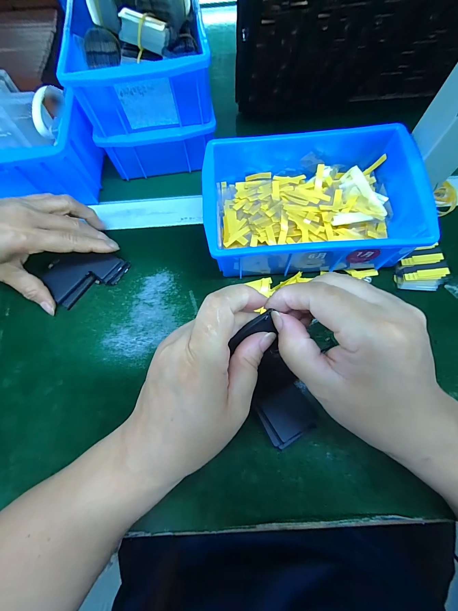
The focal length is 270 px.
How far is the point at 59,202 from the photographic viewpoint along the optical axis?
26.5cm

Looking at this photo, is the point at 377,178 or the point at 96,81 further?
the point at 377,178

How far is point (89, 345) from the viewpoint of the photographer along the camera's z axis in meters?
0.272

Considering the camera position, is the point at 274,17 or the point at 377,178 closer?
the point at 274,17

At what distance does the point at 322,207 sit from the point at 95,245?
23.7 cm

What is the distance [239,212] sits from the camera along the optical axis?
0.965ft

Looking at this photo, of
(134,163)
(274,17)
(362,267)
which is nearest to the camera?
(274,17)

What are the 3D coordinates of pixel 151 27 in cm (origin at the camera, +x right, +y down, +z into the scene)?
(-6.8, -24.7, 23.8)

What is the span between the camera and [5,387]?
0.261 meters

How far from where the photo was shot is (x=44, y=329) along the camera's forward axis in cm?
28.1

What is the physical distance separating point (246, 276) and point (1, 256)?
0.227 meters

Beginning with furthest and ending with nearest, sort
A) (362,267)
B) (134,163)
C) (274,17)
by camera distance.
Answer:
(134,163), (362,267), (274,17)

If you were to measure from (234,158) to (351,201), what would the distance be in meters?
0.137

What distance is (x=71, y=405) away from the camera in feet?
0.828

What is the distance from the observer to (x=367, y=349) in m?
0.124

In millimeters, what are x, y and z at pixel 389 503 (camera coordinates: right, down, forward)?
(132, 162, 220)

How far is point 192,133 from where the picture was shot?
0.290 metres

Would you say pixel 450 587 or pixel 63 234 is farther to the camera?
pixel 450 587

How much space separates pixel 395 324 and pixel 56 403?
0.286 m

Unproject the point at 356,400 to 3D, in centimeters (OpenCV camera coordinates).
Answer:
(6.4, 4.7, 13.4)

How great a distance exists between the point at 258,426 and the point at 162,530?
0.112 metres

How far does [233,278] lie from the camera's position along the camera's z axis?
0.293 meters
